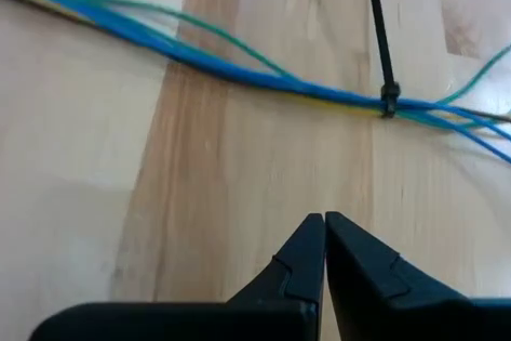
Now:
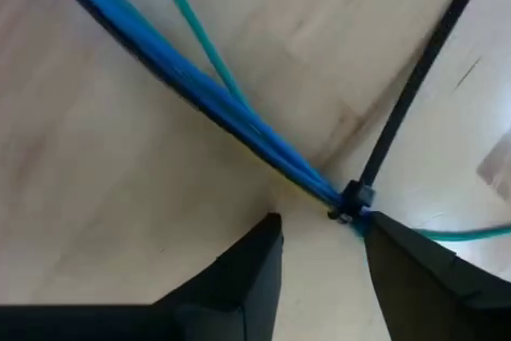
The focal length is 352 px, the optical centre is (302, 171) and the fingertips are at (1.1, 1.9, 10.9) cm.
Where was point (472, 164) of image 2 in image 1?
[442, 50]
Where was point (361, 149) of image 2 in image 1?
[374, 69]
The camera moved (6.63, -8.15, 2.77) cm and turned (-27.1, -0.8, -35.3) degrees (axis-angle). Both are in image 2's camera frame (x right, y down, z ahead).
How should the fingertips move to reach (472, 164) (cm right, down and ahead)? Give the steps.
Same point in image 1: (442, 50)
Lens distortion: small
Corrected for the turn = (442, 50) rotated by (27.1, 0.8, 35.3) degrees = (597, -26)
Disparity in y = -26 - 164 = -190 px
Pixels from centre = -26 - 171 = -197 px
Depth = (focal length × move down - pixels from centre × move ahead) / disparity = (352 × (-8.15) - (-197) × 2.77) / (-190) = (-2868.8 - (-545.69)) / (-190) = -2323.11 / (-190) = 12.2 cm
Right of the camera = (x - centre x) × depth / focal length = (472 - 302) × 12.2 / 352 = 5.9 cm
Down from the camera = (y - centre y) × depth / focal length = (164 - 171) × 12.2 / 352 = -0.2 cm
Offset = (right, down, depth) - fingertips = (5.9, -0.2, 12.2) - (1.1, 1.9, 10.9) = (4.8, -2.1, 1.3) cm
Would closing now pinch that exact spot? no
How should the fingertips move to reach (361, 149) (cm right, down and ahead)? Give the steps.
Same point in image 1: (374, 69)
Lens distortion: small
Corrected for the turn = (374, 69) rotated by (27.1, 0.8, 35.3) degrees = (514, -57)
Disparity in y = -57 - 149 = -206 px
Pixels from centre = -57 - 171 = -228 px
Depth = (focal length × move down - pixels from centre × move ahead) / disparity = (352 × (-8.15) - (-228) × 2.77) / (-206) = (-2868.8 - (-631.56)) / (-206) = -2237.24 / (-206) = 10.9 cm
Right of the camera = (x - centre x) × depth / focal length = (361 - 302) × 10.9 / 352 = 1.8 cm
Down from the camera = (y - centre y) × depth / focal length = (149 - 171) × 10.9 / 352 = -0.7 cm
Offset = (right, down, depth) - fingertips = (1.8, -0.7, 10.9) - (1.1, 1.9, 10.9) = (0.7, -2.6, 0.0) cm
Would closing now pinch that exact spot? no
